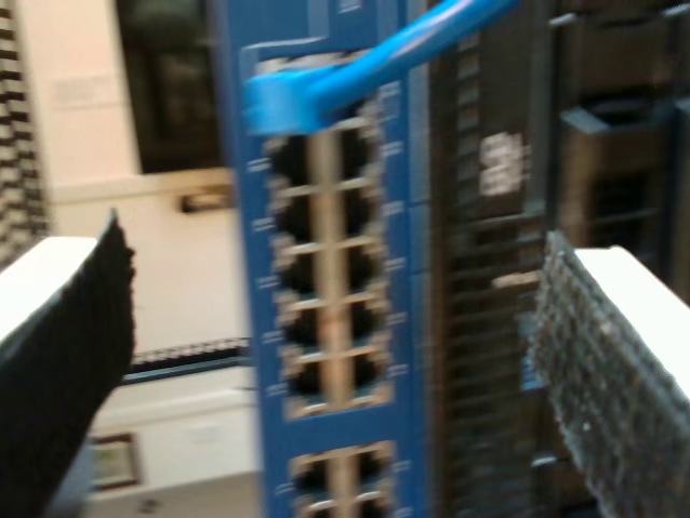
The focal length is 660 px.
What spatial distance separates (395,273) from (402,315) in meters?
0.012

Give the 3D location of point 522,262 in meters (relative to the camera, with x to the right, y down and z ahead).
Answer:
(0.045, 0.001, 0.166)

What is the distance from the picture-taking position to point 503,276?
0.548ft

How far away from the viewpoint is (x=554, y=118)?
15.5 cm

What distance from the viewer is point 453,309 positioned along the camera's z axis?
171 mm

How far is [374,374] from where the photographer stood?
178 millimetres

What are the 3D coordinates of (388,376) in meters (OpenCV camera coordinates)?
(0.012, 0.032, 0.178)

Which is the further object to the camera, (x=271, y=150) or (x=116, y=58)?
(x=116, y=58)

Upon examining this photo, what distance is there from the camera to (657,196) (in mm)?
162

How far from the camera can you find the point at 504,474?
7.27 inches

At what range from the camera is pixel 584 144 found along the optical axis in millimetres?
158

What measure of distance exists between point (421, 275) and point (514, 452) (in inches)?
2.27

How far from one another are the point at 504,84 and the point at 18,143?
1.385 ft

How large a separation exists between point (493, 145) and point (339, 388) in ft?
0.247

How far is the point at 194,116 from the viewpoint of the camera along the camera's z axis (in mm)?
2093

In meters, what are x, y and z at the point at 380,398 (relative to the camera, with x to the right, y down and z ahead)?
(0.010, 0.038, 0.179)

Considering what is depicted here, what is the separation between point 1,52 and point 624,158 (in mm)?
481

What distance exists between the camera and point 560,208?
162 mm

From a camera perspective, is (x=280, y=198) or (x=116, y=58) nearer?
(x=280, y=198)

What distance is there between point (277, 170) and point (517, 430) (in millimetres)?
96
